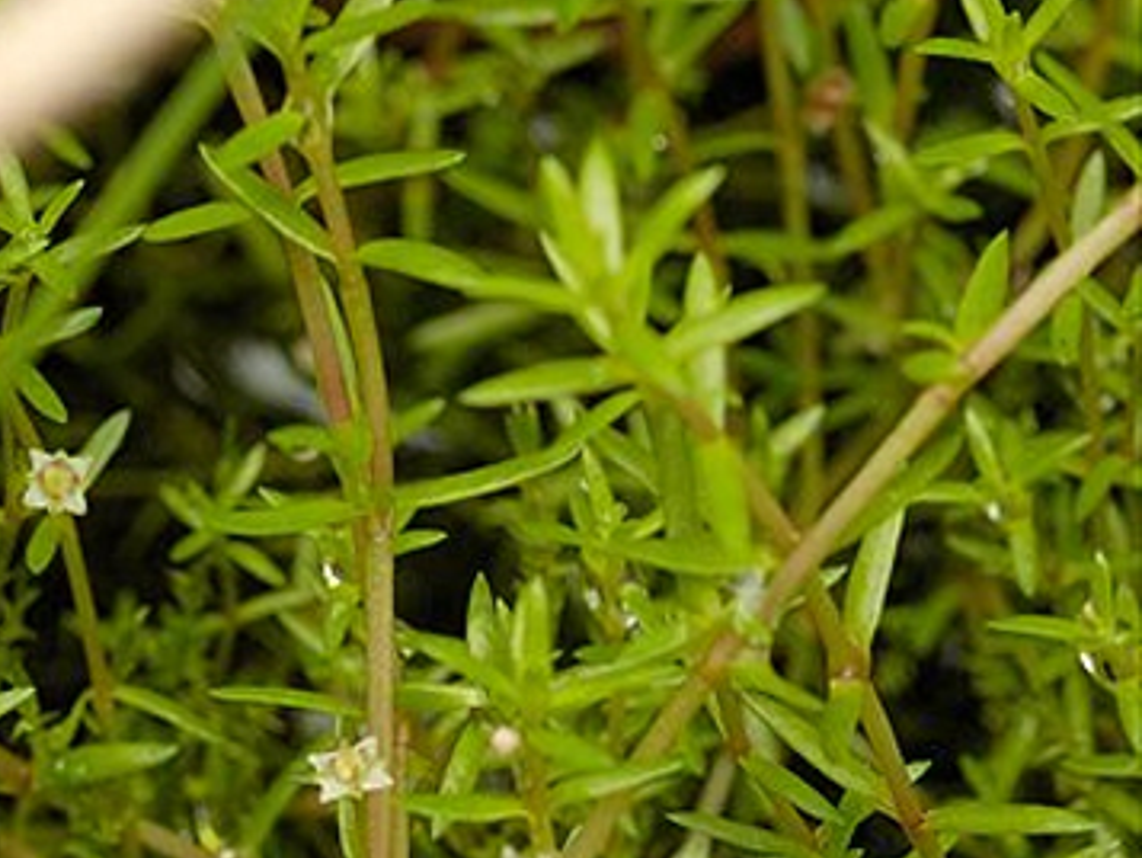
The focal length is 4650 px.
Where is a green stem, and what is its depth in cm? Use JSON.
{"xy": [87, 622], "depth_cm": 26.1}
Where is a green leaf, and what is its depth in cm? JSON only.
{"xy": [740, 318], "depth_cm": 20.2}
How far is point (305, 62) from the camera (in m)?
0.235
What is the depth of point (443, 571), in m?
0.327
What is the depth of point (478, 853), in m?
0.266
